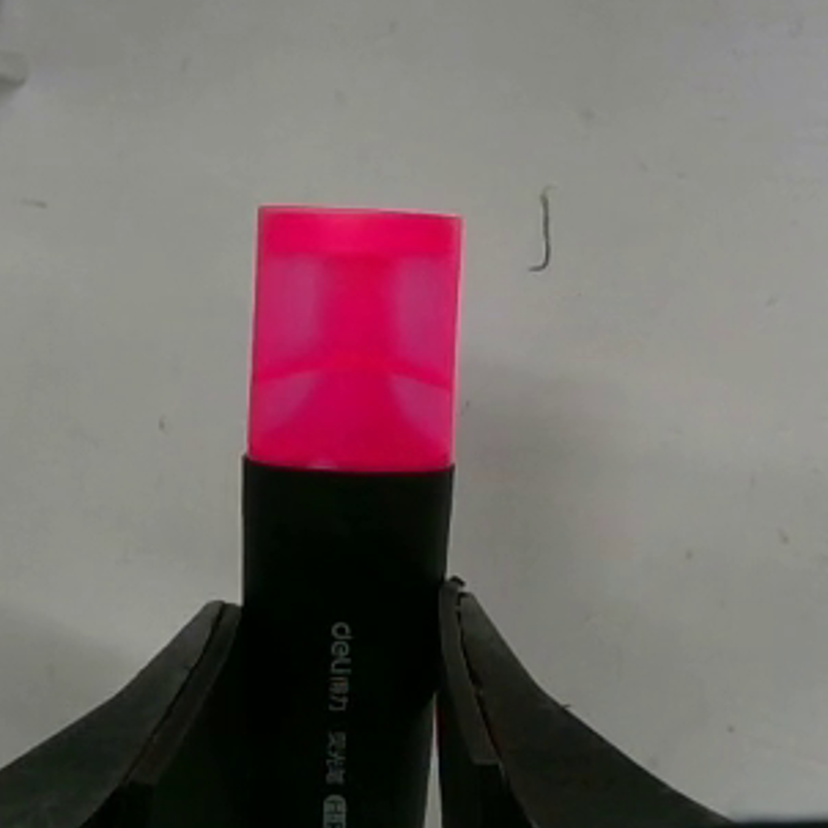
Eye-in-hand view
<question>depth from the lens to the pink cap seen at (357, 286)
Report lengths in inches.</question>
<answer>5.2 inches.</answer>
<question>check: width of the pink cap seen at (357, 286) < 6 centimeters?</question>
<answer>Yep.</answer>
